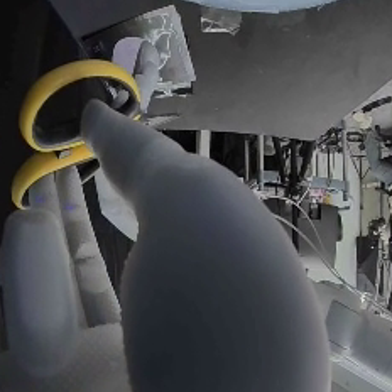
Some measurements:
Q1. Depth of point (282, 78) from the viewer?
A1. From the lens, point (282, 78) is about 42.2 cm away.

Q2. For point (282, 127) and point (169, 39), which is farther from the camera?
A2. Checking point (282, 127) against point (169, 39), the farther from the camera turns out to be point (282, 127).

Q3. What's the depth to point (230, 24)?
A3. In camera coordinates, point (230, 24) has a depth of 30.7 cm.

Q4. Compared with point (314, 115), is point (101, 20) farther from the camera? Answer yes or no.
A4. no

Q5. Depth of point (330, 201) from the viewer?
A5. The range from the camera to point (330, 201) is 150.3 cm.

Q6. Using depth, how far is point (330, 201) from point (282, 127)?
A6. Straight-line distance, point (330, 201) to point (282, 127): 114.1 cm.

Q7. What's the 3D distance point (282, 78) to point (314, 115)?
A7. The segment joining point (282, 78) and point (314, 115) has a length of 17.3 cm.

